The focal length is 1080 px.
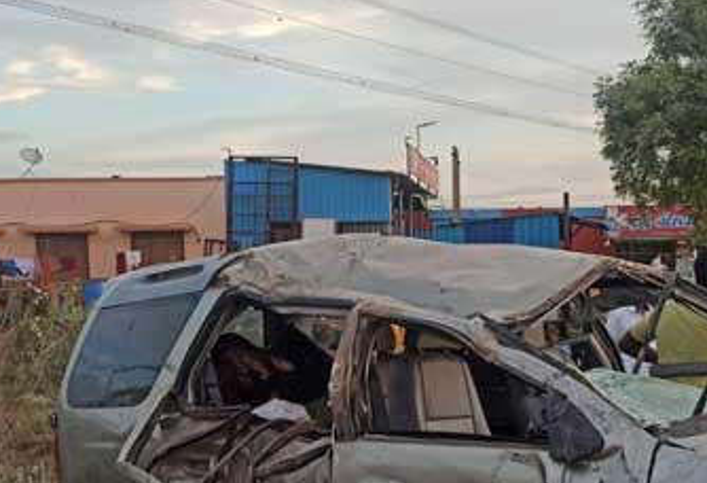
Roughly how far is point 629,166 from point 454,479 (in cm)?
1414

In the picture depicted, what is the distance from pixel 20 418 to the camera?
10273 millimetres

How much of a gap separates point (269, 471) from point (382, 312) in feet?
2.49

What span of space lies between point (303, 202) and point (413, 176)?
23.5 ft

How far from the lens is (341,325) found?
4.67 metres

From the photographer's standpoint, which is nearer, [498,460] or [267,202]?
[498,460]

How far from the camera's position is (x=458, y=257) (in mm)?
4468

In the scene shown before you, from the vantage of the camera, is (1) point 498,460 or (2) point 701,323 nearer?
(1) point 498,460

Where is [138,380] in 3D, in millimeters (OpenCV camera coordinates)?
(-956, 624, 4866)

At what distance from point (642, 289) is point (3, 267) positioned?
2525 cm

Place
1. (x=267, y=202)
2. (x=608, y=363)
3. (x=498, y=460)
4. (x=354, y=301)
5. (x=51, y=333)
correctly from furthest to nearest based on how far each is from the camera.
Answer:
(x=267, y=202)
(x=51, y=333)
(x=608, y=363)
(x=354, y=301)
(x=498, y=460)

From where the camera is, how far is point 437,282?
418 cm

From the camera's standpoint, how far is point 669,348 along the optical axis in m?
4.90

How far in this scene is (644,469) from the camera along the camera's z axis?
3180 mm

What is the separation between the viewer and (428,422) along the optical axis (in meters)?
3.98

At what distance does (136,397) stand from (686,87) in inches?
496

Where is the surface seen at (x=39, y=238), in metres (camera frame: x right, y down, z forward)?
(-9.83, -0.04, 34.76)

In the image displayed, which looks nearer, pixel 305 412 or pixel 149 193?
pixel 305 412

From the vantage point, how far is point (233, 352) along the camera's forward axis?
5314mm

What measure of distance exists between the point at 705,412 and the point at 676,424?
25 cm

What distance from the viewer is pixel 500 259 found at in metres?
4.37

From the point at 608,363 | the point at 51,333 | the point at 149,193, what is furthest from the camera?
the point at 149,193

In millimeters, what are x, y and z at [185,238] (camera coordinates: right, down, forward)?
(-5230, -54, 34361)
